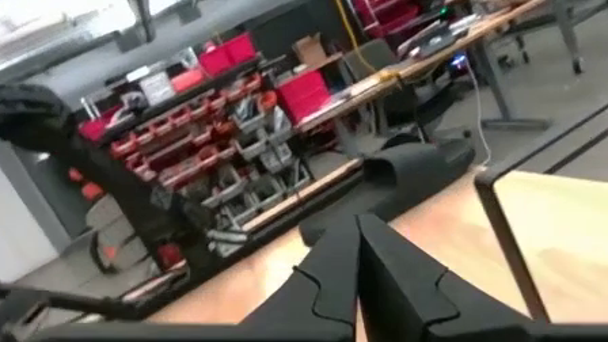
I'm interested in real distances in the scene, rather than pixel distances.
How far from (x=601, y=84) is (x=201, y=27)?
3.774m

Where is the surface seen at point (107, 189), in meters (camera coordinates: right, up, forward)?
(-0.291, -0.027, 0.657)

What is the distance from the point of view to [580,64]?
380.6 cm

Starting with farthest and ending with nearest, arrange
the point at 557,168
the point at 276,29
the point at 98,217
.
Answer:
the point at 276,29 → the point at 98,217 → the point at 557,168

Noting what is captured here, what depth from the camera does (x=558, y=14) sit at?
348.4 centimetres

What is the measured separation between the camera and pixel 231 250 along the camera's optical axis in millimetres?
763

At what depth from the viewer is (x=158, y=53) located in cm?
469.5

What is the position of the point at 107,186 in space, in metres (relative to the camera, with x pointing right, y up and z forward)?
(-0.290, -0.023, 0.654)

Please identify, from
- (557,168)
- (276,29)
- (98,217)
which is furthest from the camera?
(276,29)

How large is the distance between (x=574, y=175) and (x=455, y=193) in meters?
2.136

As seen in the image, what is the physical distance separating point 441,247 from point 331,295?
0.352 metres

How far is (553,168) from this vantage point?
240.5 centimetres

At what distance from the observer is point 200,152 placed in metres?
2.501

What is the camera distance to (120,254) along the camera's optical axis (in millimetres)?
3018

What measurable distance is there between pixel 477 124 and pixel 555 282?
3.379 m

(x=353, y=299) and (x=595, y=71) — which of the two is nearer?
(x=353, y=299)

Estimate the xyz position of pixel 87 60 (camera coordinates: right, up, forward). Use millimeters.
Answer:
(-2289, 1171, 4624)

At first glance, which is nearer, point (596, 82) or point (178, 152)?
point (178, 152)

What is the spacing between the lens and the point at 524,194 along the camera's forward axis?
41.0 cm

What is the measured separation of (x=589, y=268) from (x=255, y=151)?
86.97 inches

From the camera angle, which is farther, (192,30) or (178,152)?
(192,30)

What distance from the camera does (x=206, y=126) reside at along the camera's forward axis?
95.62 inches

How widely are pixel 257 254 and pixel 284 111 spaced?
1931 mm
